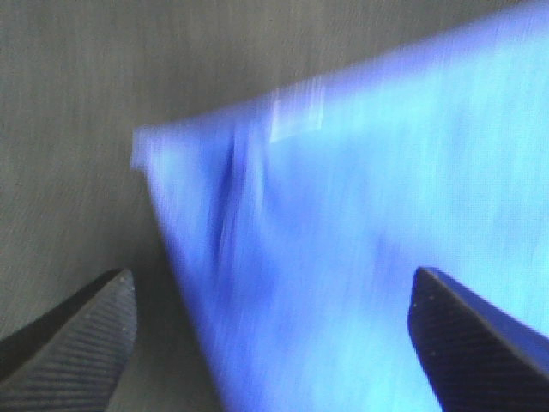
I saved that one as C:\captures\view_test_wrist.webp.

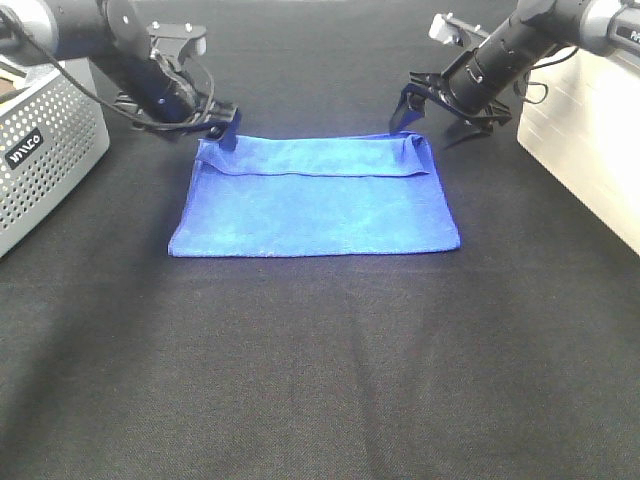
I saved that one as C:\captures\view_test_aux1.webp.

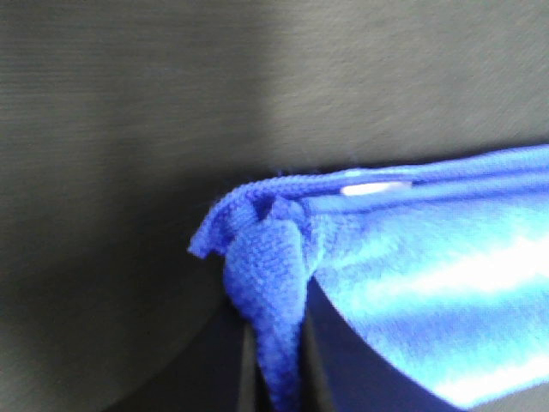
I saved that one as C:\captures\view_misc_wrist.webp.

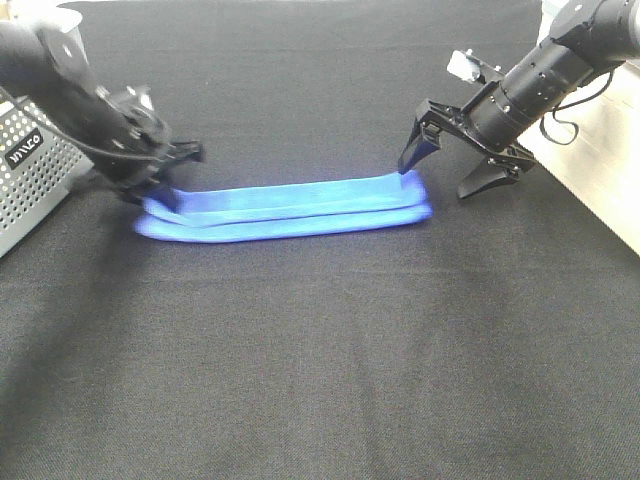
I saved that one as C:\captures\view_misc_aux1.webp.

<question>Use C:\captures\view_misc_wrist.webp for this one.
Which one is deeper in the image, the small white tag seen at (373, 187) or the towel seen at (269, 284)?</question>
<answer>the small white tag</answer>
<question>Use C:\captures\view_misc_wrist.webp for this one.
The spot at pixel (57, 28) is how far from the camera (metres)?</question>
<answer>0.110 m</answer>
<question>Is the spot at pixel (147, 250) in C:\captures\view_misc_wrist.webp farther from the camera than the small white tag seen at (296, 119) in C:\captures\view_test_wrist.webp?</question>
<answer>nope</answer>
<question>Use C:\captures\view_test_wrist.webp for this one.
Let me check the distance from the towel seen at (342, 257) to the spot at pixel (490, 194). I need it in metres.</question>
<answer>0.072 m</answer>
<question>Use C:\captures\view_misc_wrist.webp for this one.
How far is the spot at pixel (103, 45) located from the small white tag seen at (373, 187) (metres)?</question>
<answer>0.089 m</answer>
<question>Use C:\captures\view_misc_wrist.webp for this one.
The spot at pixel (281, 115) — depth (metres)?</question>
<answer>0.134 m</answer>
